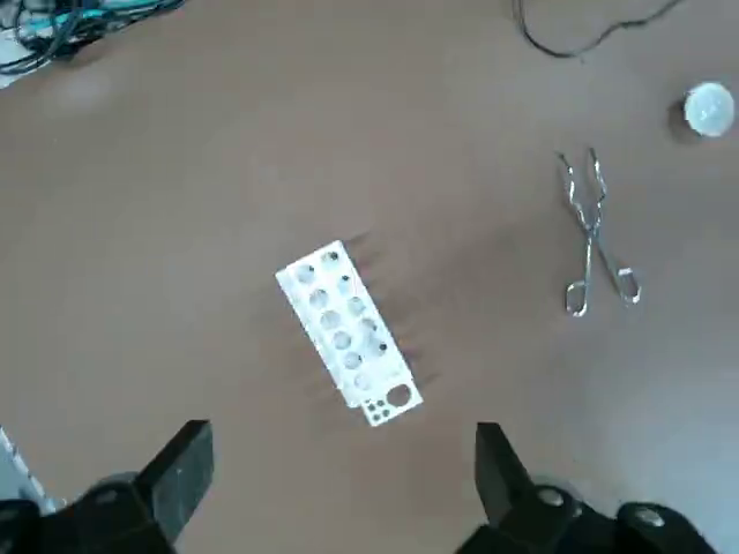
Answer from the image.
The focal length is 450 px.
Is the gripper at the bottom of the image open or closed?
It is open.
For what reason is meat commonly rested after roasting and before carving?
Resting allows the meat to retain more of its juices when it is carved.
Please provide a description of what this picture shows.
The picture shows a brown work surface seen from above, with a white perforated rack near the centre, metal scissor-style tongs and a small round white object to the right, cables along the top edge, and black gripper fingers at the bottom.
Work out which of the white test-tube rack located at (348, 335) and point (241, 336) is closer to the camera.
the white test-tube rack located at (348, 335)
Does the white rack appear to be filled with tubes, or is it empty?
The white rack appears to be empty.
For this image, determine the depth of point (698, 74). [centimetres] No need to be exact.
61 centimeters
